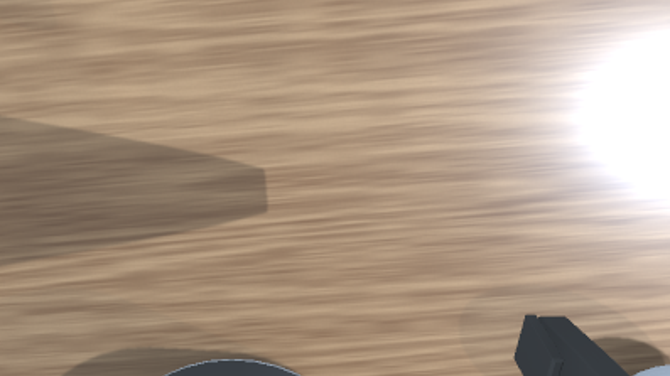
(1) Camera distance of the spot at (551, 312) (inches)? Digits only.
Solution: 8.3
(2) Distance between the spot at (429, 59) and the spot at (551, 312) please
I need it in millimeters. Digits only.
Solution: 89
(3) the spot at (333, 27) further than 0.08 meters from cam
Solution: yes
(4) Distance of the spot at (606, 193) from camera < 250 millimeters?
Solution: yes
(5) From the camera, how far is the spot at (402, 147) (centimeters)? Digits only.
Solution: 19.0
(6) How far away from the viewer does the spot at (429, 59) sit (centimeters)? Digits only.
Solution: 18.4
